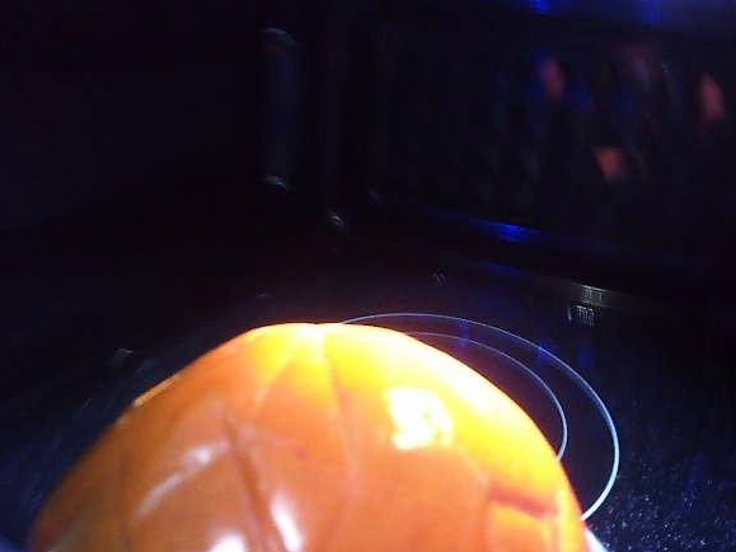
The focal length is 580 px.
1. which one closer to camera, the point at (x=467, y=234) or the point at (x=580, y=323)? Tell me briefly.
It looks like the point at (x=580, y=323) is nearer.
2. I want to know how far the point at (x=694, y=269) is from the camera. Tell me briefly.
35.1 cm or so.
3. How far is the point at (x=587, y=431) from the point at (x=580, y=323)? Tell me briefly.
Roughly 10.2 cm in a straight line.
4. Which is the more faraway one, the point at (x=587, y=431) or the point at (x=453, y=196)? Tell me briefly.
That would be the point at (x=453, y=196).
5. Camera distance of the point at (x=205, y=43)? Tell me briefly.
Maybe 31.7 cm.
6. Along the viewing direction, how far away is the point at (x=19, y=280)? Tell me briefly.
Approximately 24.4 cm.
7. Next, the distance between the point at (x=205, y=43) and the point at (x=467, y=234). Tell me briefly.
approx 20.4 cm
